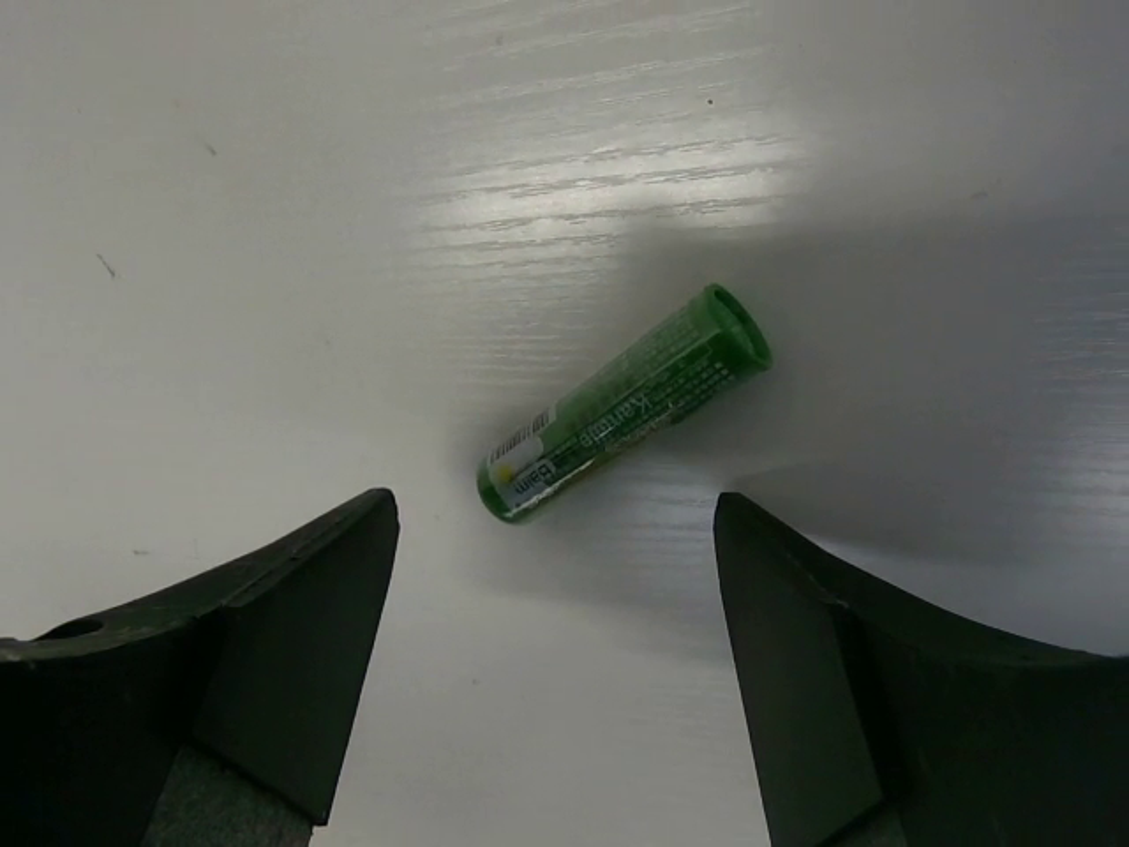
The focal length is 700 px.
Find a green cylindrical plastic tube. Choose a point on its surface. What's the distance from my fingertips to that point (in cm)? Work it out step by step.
Where the fingertips would meet: at (552, 507), depth ≈ 14.9 cm
Green cylindrical plastic tube: at (627, 401), depth ≈ 13.1 cm
Forward = object depth − fingertip depth = 13.1 − 14.9 = -1.8 cm
Right of the fingertips ≈ 1.5 cm
Down from the fingertips ≈ -2.2 cm
Total distance = √(forward² + right² + down²) = √((-1.8)² + 1.5² + (-2.2)²) = 3.2 cm
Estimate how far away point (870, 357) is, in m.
0.130
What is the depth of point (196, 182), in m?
0.165
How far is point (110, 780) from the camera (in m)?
0.063
